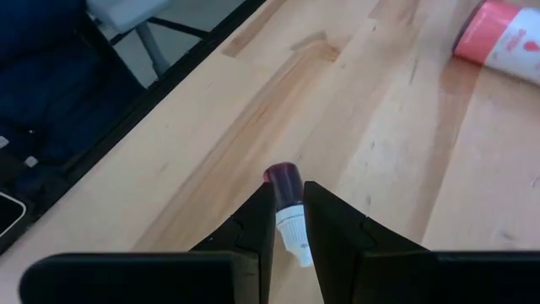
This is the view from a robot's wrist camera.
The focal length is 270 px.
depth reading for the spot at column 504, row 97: 16.5 centimeters
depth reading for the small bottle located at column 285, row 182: 13.3 centimeters
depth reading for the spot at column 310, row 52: 21.1 centimeters
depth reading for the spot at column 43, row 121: 41.6 centimeters
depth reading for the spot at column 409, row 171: 14.7 centimeters
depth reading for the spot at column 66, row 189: 16.8 centimeters
